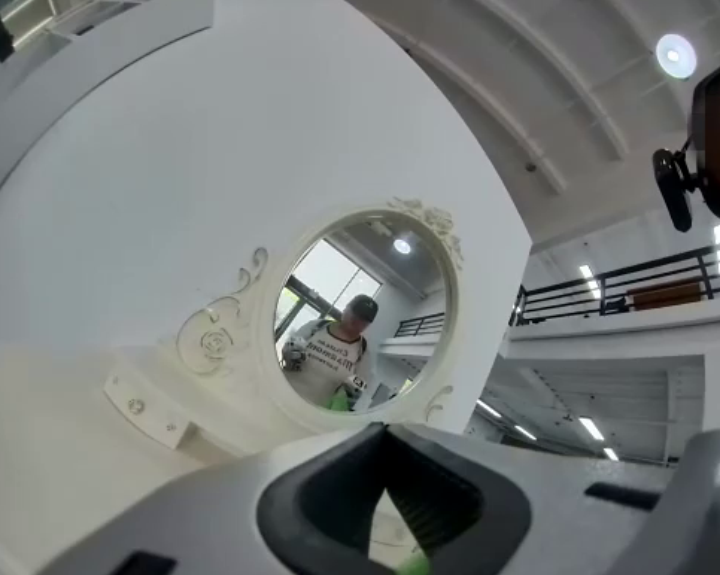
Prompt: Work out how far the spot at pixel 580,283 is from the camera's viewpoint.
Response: Maybe 2430 millimeters.

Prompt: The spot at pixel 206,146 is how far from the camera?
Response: Looks like 493 millimeters.

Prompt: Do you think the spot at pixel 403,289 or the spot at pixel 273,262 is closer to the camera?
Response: The spot at pixel 273,262 is closer to the camera.

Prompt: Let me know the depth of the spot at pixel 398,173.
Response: The camera is 674 millimeters from the spot at pixel 398,173.

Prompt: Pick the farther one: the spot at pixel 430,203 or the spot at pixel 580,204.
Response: Probably the spot at pixel 580,204.

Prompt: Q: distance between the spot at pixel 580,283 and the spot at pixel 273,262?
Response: Close to 3923 millimeters.

